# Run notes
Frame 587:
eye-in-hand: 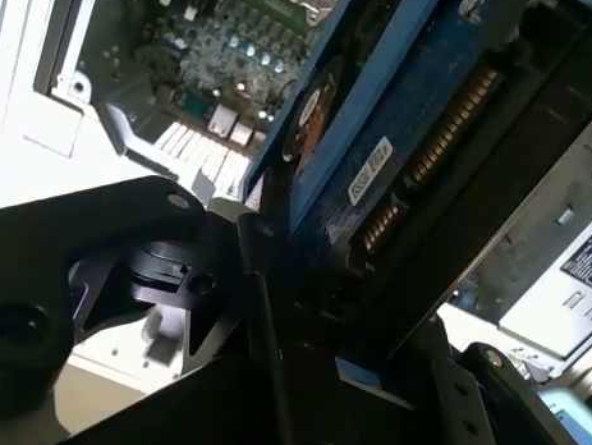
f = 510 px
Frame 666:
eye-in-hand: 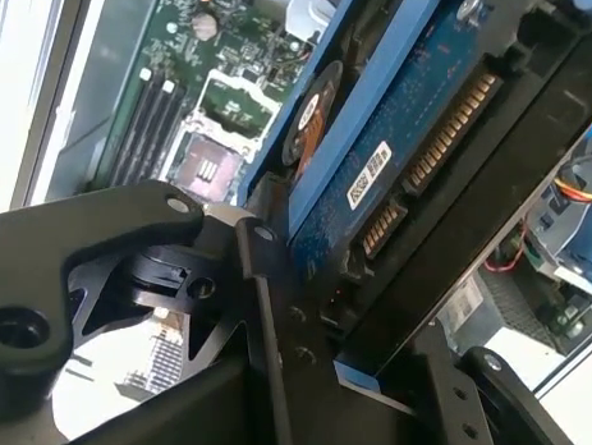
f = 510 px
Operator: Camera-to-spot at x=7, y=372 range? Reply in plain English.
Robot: I'd estimate 6.0 cm.
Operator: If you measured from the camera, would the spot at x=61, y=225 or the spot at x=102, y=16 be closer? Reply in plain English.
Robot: Closer: the spot at x=61, y=225
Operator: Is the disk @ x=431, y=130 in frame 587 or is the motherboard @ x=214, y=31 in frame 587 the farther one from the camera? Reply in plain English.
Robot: I think the motherboard.
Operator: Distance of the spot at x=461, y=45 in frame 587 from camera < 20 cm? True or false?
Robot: true
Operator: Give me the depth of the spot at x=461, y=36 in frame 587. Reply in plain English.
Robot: 9.6 cm from the camera.
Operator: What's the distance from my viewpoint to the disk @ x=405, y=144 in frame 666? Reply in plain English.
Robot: Roughly 10.0 cm from the viewpoint.
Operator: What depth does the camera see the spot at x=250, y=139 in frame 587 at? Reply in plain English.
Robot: 44.0 cm.
